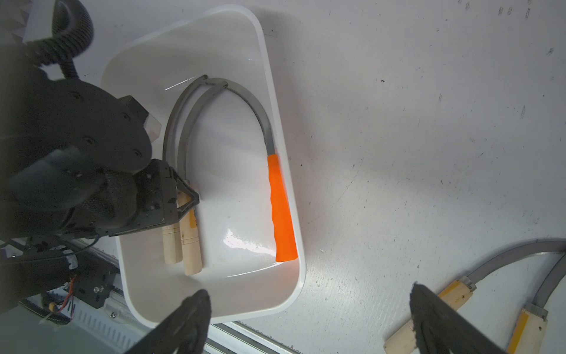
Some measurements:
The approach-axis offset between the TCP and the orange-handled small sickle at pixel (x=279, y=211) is 173 mm.
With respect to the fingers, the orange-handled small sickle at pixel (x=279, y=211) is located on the left.
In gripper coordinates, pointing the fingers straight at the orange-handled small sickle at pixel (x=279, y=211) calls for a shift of 21 mm to the left and 73 mm down.
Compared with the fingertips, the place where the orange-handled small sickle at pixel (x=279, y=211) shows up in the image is higher.
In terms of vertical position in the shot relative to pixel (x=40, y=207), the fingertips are further down.
